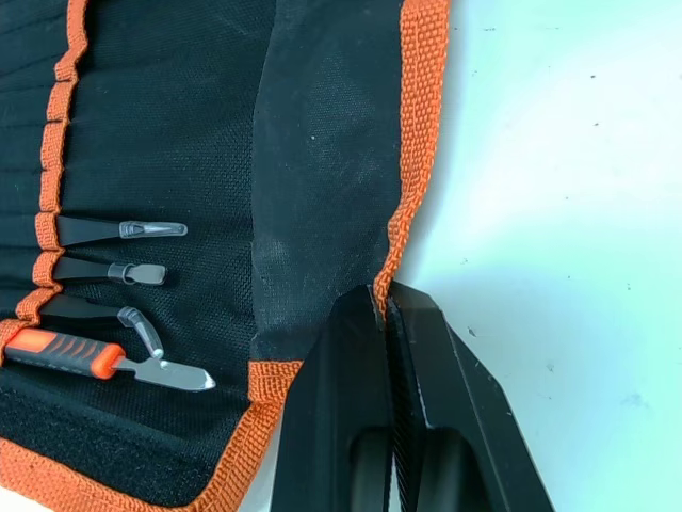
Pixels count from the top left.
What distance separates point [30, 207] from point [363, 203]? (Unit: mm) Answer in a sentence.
Measured point to point, point [30, 207] and point [363, 203] are 134 millimetres apart.
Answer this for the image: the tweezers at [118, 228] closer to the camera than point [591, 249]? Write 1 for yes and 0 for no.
0
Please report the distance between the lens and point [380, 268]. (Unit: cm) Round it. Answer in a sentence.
The distance from the camera to point [380, 268] is 10 centimetres.
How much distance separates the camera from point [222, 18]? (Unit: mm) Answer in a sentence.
Point [222, 18] has a depth from the camera of 131 millimetres.
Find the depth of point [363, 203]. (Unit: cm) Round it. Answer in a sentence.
The camera is separated from point [363, 203] by 10 centimetres.
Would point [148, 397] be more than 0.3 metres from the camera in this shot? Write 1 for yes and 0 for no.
0
